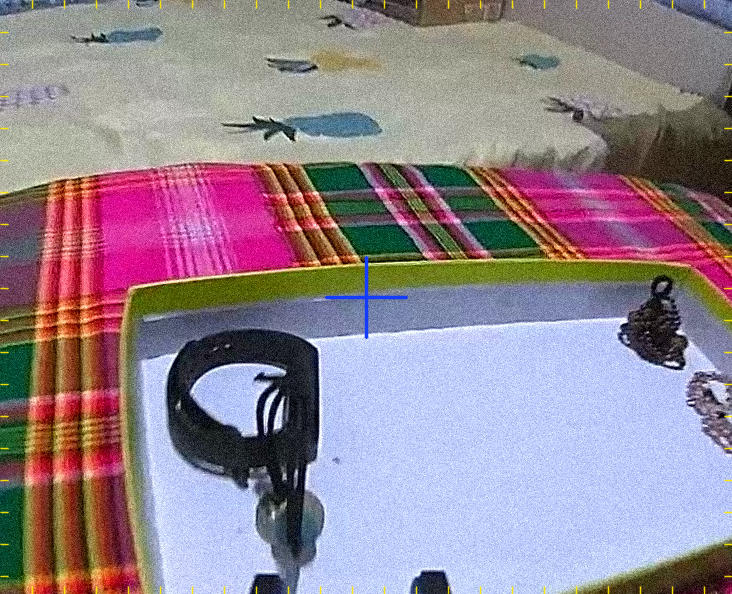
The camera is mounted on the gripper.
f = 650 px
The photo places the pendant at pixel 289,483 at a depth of 192 mm.
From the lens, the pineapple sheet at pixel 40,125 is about 654 mm away.
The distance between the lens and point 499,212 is 396 mm.
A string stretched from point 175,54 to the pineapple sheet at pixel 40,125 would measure 350 mm.
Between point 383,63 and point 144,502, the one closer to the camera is point 144,502.
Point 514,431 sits 237 mm from the camera.
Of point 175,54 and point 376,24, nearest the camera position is point 175,54.
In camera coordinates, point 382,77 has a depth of 925 mm.
